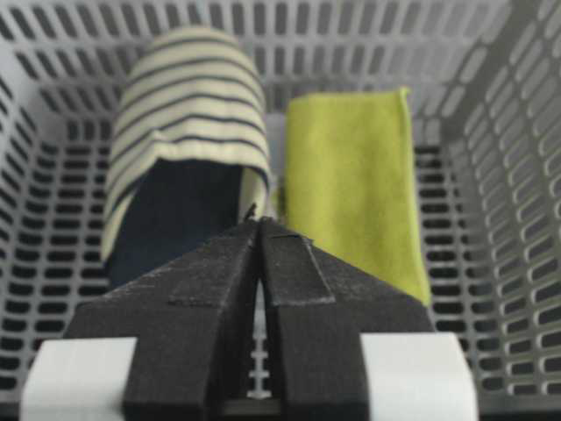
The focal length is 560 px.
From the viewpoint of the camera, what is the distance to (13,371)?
43.9 centimetres

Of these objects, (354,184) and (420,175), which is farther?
(420,175)

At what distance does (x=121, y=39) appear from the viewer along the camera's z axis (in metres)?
0.46

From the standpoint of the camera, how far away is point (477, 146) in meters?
0.50

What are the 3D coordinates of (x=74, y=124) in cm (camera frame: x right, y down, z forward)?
(-19.3, -8.2, 54.9)

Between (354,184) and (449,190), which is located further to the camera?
(449,190)

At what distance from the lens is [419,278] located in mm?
348

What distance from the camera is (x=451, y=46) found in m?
0.46

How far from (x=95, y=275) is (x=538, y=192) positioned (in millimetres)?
362

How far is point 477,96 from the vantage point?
0.49 m

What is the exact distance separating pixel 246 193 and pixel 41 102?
25.3cm

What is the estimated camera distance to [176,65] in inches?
16.36

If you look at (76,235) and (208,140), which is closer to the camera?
(208,140)

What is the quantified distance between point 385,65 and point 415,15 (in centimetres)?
5.4

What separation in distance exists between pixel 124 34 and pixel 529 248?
0.35 m

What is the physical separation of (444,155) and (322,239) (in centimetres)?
21.9

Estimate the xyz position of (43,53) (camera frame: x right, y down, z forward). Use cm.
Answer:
(-19.4, -13.1, 47.5)

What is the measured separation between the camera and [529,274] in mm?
404

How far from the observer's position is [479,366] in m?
0.44

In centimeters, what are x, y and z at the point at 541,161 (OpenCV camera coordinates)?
(19.2, -3.2, 39.4)

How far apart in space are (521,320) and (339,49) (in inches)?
10.18
